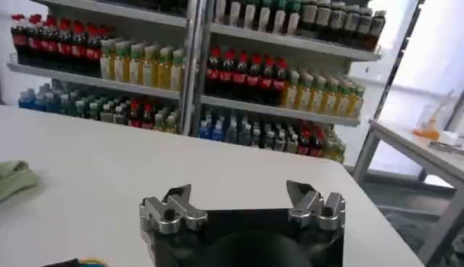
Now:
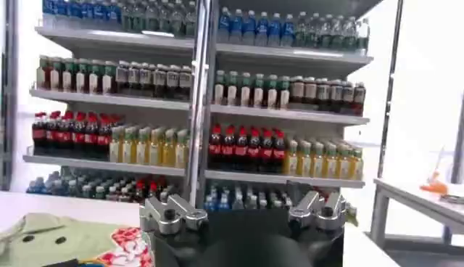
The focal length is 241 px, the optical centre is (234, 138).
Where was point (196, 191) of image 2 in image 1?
[191, 116]
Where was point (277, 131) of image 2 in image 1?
[279, 60]
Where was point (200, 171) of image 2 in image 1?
[196, 96]
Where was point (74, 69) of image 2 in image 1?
out of view
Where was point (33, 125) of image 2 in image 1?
[12, 29]
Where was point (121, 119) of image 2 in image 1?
[111, 31]
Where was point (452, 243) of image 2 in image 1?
[426, 181]
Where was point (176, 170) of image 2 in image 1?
[171, 93]
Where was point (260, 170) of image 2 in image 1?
[257, 100]
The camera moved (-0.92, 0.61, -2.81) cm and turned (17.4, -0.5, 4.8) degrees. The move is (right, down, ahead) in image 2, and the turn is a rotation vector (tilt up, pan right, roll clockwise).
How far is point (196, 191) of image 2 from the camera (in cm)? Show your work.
Match in image 1: (191, 116)
Lens distortion: small
Without the rotation = (191, 116) rotated by (-17.4, 0.5, -4.8) degrees = (194, 194)
Shift in y = 194 − 191 = 3 px, too small to triangulate
Depth ≈ 125.6 cm
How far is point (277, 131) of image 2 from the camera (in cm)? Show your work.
Match in image 1: (279, 60)
Lens distortion: small
Without the rotation = (279, 60) rotated by (-17.4, 0.5, -4.8) degrees = (275, 132)
Shift in x = 275 − 277 = -2 px, too small to triangulate
Depth ≈ 145.0 cm
